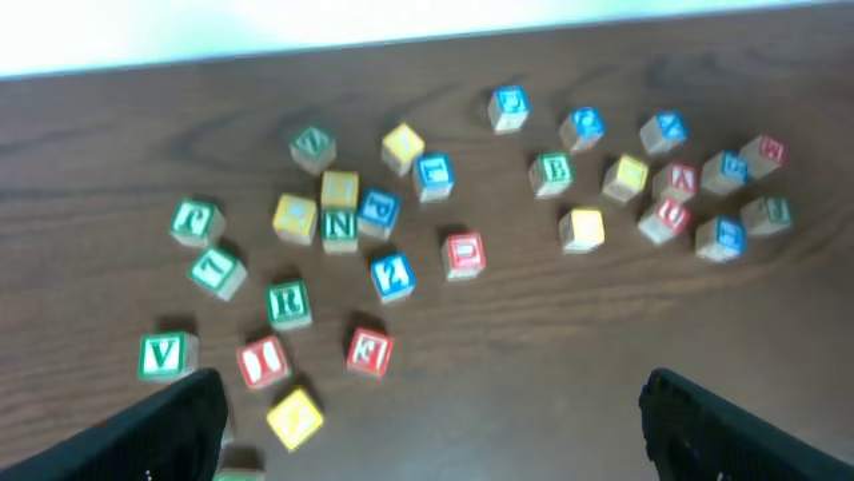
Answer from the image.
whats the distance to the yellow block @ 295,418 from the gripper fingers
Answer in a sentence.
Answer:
I'd put it at 10.1 inches.
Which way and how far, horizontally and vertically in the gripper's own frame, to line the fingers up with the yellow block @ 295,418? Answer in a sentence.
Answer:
The gripper should go 3.8 inches to the left and 7.1 inches down.
